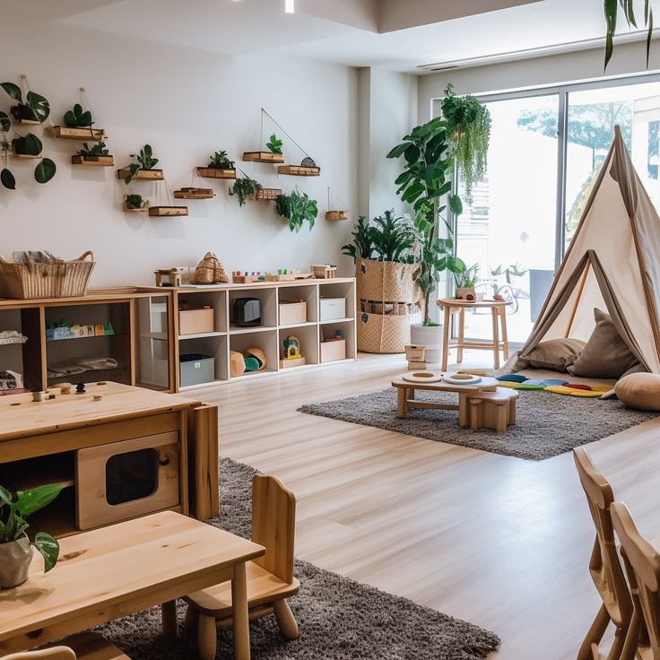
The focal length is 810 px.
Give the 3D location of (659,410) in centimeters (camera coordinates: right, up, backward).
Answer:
(214, -52, -530)

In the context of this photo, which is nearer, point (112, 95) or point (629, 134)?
point (112, 95)

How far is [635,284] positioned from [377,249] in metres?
2.62

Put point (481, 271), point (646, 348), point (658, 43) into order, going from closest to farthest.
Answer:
1. point (646, 348)
2. point (658, 43)
3. point (481, 271)

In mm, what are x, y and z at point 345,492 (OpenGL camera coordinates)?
(71, -740, -3703)

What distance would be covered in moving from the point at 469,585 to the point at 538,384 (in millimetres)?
3587

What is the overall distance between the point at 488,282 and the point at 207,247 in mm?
3067

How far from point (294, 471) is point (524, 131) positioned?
5.29 metres

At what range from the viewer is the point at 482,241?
27.8 feet

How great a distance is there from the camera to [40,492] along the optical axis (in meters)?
1.90

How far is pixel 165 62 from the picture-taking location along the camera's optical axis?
6.43m

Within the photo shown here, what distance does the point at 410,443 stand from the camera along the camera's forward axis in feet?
15.1

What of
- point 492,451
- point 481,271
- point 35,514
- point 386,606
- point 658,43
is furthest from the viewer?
point 481,271

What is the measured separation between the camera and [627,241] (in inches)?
246

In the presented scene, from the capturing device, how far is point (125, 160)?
6.24 m

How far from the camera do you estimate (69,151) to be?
19.4 ft

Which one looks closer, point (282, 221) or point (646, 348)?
point (646, 348)

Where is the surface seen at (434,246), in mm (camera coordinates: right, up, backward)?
(1021, 820, -7965)

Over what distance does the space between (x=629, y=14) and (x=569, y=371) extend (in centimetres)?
547

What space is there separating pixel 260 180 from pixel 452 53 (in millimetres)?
2129

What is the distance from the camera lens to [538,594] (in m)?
2.63

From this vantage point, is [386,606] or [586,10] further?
[586,10]

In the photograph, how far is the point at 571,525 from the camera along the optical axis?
328cm
